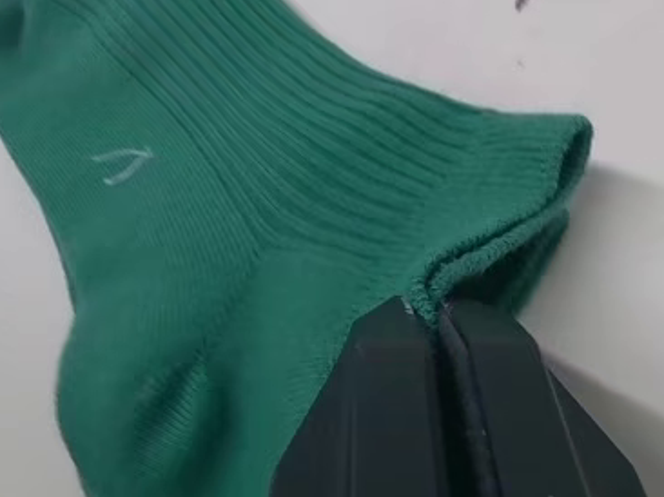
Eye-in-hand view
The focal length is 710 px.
Could you tell me how far apart the surface at [650, 227] and the surface at [405, 414] really are?
A: 22.9 centimeters
B: 7.1 centimeters
C: 12.7 centimeters
B: 7.1 centimeters
Compute the depth of the surface at [136, 155] in camera coordinates.
A: 16.9 centimeters
B: 53.5 centimeters
C: 30.0 centimeters
A: 16.9 centimeters
What's the depth of the surface at [144, 243] in this frame?
A: 15.3 centimeters
B: 8.3 centimeters
C: 28.3 centimeters
D: 52.1 centimeters
A: 15.3 centimeters
